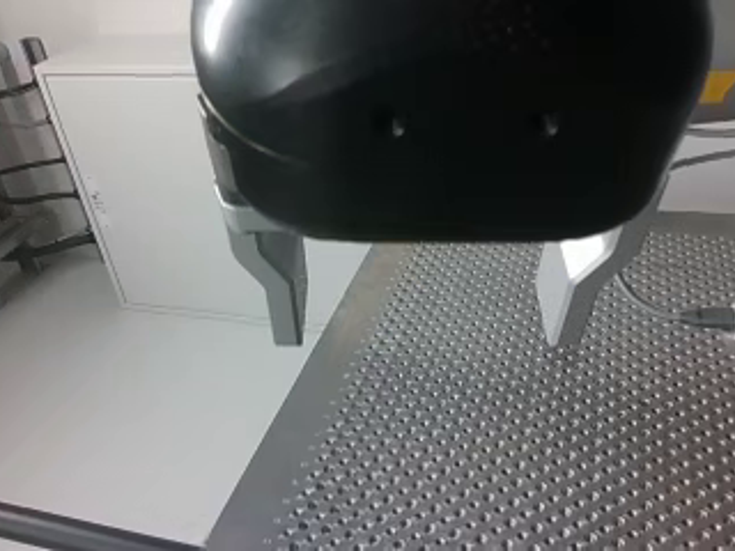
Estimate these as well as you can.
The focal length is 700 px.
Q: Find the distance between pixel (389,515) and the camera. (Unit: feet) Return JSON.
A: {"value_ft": 1.8}
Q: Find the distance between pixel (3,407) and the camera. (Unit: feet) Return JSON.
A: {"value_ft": 5.9}
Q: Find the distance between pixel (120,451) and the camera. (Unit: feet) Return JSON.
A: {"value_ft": 5.3}
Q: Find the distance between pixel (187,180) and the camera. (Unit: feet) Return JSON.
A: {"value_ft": 5.7}
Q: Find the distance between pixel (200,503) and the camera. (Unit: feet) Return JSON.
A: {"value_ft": 4.8}
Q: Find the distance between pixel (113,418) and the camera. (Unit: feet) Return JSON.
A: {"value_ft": 5.6}
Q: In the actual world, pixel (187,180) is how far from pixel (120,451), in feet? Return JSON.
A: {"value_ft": 2.2}
